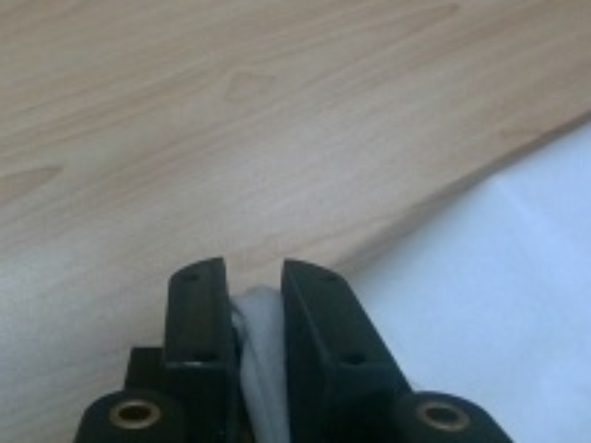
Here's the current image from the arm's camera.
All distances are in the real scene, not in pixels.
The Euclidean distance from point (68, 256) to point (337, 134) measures 0.103 m.
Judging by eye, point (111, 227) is 0.188 m from the camera.
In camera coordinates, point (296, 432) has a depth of 0.086 m.
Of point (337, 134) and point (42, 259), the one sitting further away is point (337, 134).
